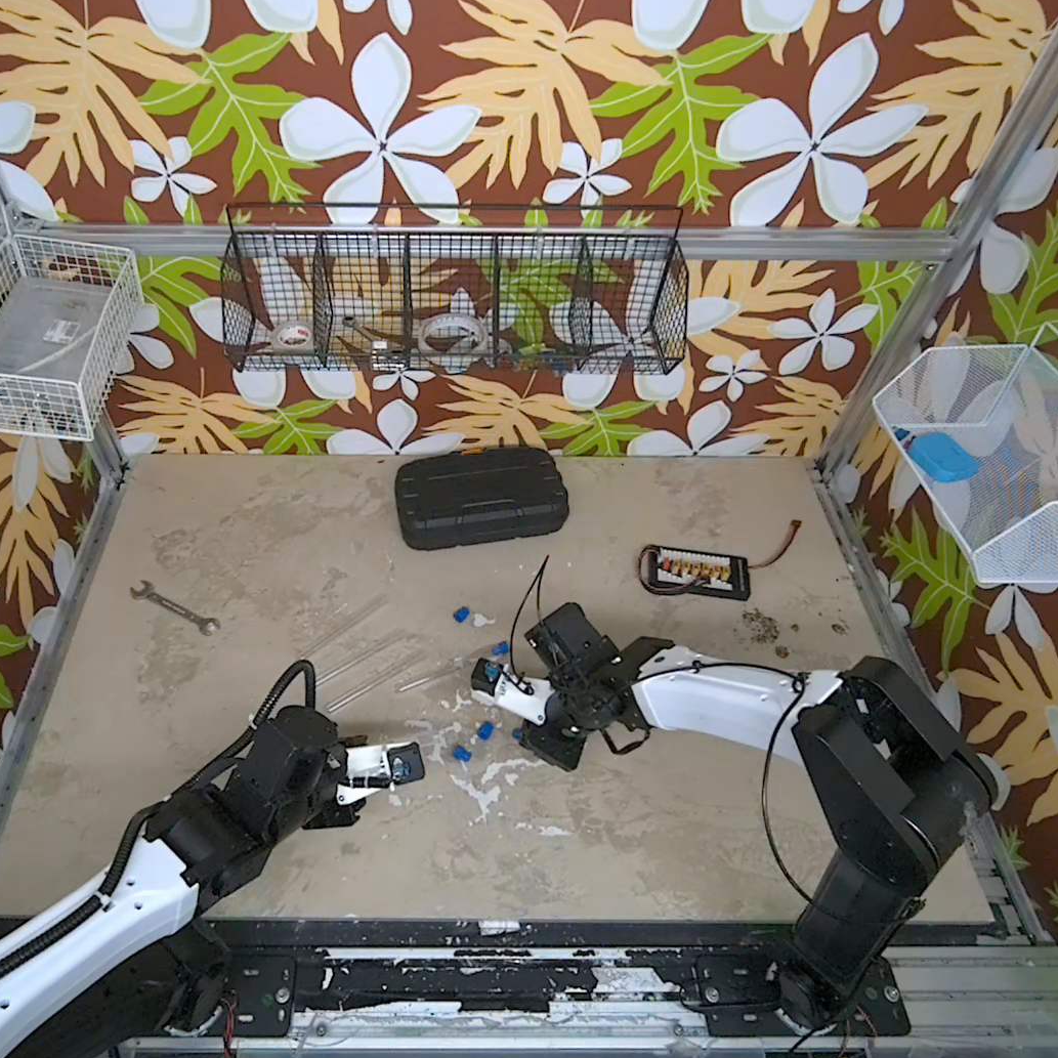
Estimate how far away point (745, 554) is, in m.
1.100
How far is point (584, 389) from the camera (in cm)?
117.3
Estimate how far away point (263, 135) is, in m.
0.865
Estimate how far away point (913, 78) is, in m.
0.822
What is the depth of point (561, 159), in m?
0.888
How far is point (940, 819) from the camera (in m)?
0.478
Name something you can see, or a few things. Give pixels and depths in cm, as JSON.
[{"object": "black wire basket", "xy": [361, 289], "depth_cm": 101.8}, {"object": "white wire basket", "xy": [28, 330], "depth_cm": 87.0}, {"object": "battery charging board with wires", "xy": [665, 567], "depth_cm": 107.9}, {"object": "white mesh basket", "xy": [1046, 477], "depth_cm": 82.6}, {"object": "small steel wrench", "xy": [145, 590], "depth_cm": 107.6}, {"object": "black plastic case", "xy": [468, 496], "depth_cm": 110.2}]
